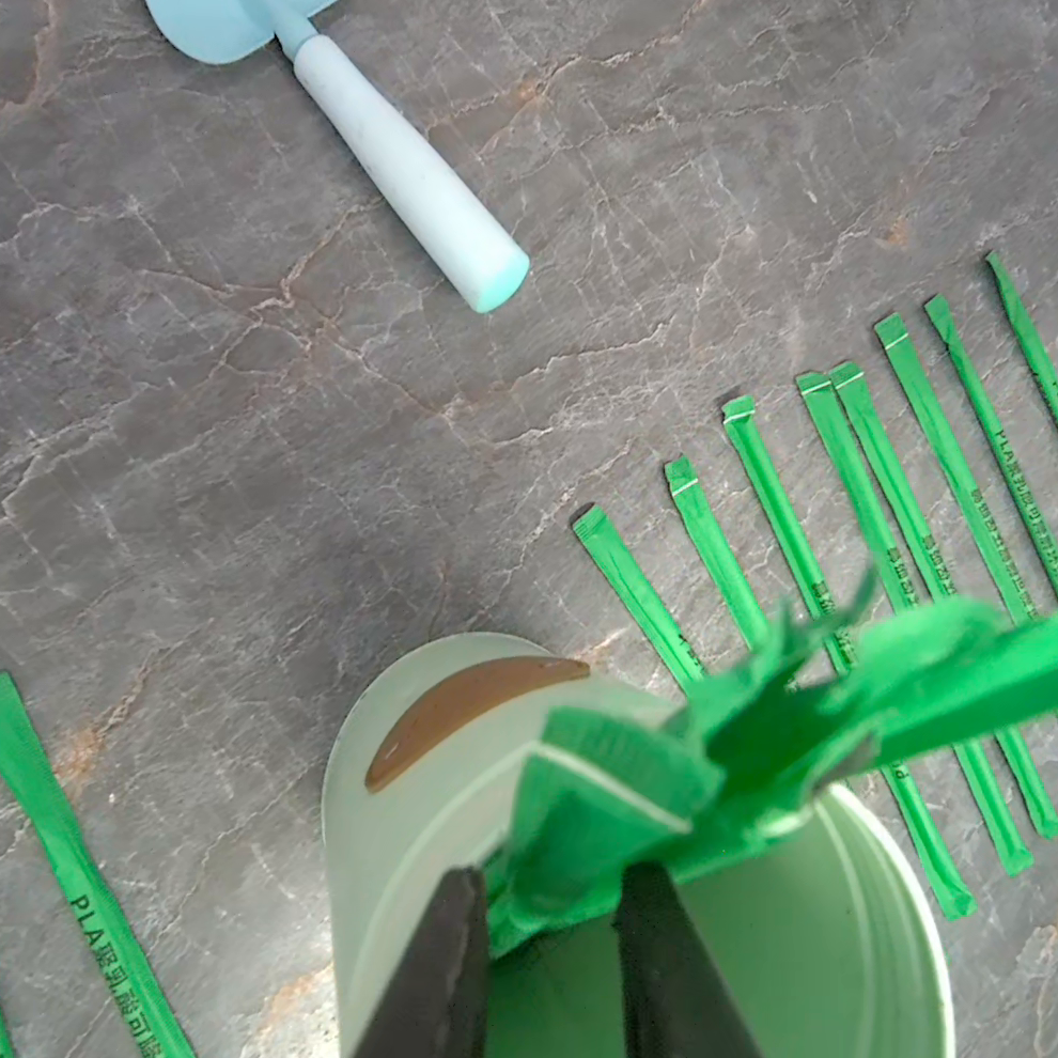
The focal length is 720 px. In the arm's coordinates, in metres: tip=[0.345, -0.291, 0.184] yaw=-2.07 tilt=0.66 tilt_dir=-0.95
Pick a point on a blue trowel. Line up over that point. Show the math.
Blue trowel: at (284, 0)
Where the gripper would land: (541, 907)
Offset right in the image ≈ -0.042 m
Offset up in the image ≈ 0.228 m
Image right, in the arm's axes = (cos(yaw), sin(yaw)) = (cos(-2.07), sin(-2.07)) = (-0.479, -0.878)
Image up, in the arm's axes = (-sin(yaw), cos(yaw)) = (0.878, -0.479)
Move = offset right * image right + offset up * image up = -0.042 * (-0.479, -0.878) + 0.228 * (0.878, -0.479) = (0.220, -0.072) m
New position = tip + move = (0.345, -0.291) + (0.220, -0.072) = (0.565, -0.363) m
Distance to move = sqrt(0.220^2 + (-0.072)^2) = 0.231 m
Lined up before moving (within 0.02 m)? 0.231 >= 0.02, so no
